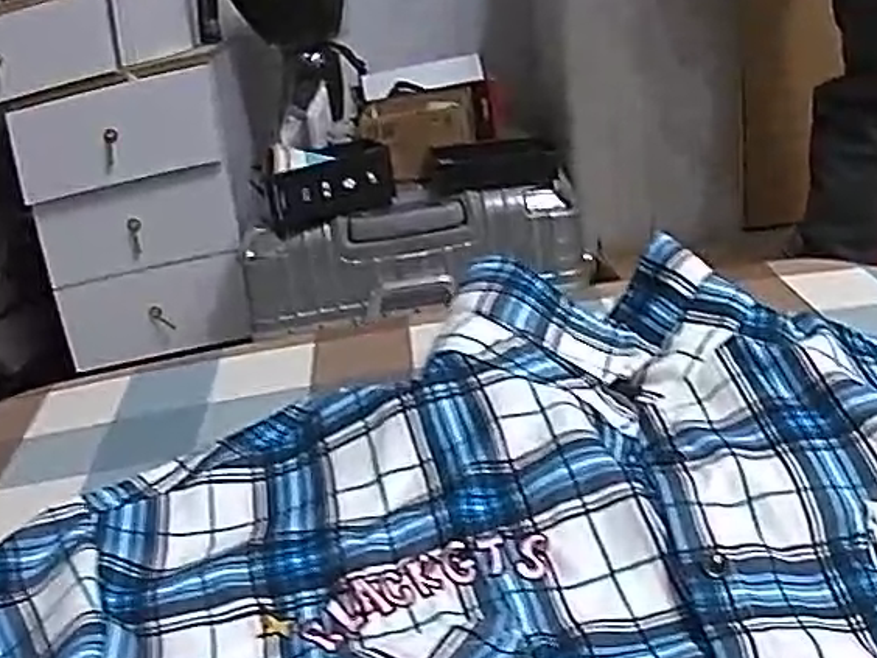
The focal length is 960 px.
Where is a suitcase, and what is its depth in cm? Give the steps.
Position in the image: (384, 262)
Edge pixels: (245, 278), (579, 220)
Span in pixels = sqrt((579 - 245)^2 + (278 - 220)^2) = 339 px
Actual span: about 44.4 cm
Distance from the camera = focal length * actual span / span in pixels = 960 * 44.4 / 339 = 125.7 cm
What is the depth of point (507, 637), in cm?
33.0
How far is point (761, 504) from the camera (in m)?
0.369
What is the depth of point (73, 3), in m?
1.108
